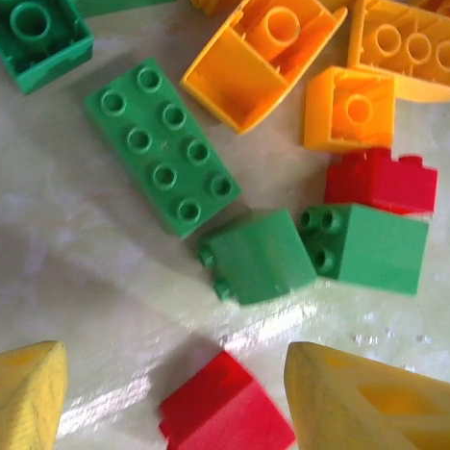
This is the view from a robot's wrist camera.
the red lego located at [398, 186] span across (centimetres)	2.5
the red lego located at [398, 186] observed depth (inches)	6.0
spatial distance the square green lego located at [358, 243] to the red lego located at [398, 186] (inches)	1.2
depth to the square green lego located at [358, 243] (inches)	5.8
